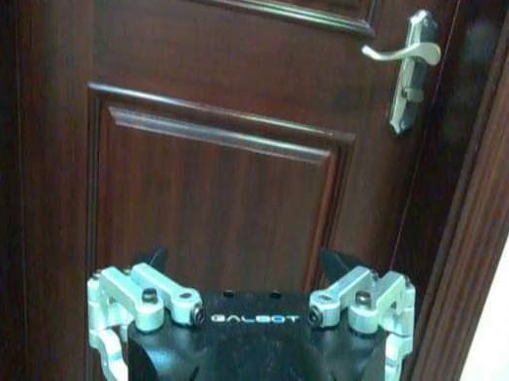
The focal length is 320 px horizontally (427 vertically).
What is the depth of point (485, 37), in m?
0.44
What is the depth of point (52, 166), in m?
0.56
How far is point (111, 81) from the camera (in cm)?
52.6
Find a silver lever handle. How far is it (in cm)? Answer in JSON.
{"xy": [426, 50], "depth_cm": 46.8}
